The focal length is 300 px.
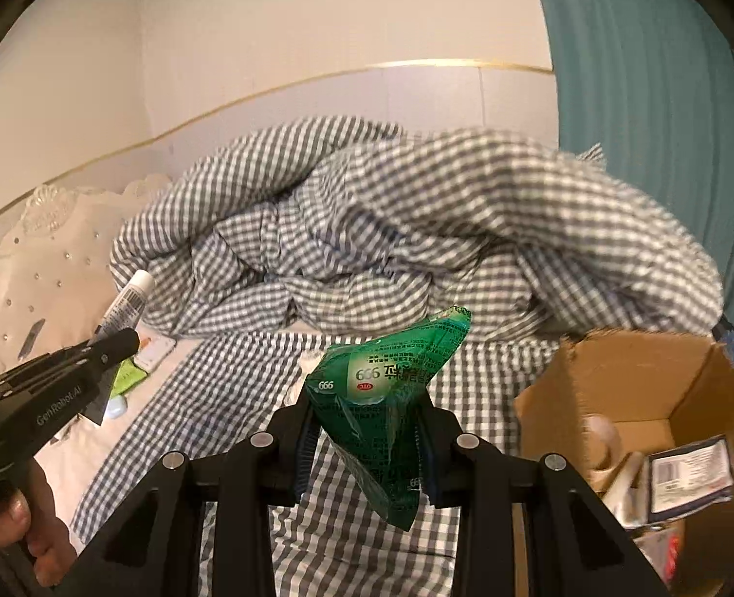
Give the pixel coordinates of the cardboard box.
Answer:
(628,368)

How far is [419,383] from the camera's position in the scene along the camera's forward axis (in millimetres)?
99

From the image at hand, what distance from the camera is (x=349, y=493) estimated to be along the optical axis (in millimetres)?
291

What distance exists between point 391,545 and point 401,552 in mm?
16

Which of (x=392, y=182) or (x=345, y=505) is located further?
(x=392, y=182)

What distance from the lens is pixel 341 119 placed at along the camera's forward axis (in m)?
0.510

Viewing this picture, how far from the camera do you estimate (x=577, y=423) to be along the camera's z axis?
175mm

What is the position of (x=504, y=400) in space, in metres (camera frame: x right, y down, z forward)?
(0.189, 0.140, 0.368)

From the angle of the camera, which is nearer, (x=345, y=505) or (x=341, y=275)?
(x=345, y=505)

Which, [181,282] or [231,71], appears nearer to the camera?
[181,282]

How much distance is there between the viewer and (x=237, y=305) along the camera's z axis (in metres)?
0.560

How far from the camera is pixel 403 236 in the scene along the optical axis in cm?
43.3

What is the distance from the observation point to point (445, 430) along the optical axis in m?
0.083

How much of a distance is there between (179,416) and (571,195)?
2.095ft

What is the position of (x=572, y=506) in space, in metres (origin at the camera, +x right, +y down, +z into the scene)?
(0.049, 0.049, 0.046)

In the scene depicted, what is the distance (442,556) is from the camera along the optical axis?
0.210m

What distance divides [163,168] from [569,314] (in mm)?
1991

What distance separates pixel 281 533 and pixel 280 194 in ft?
1.917
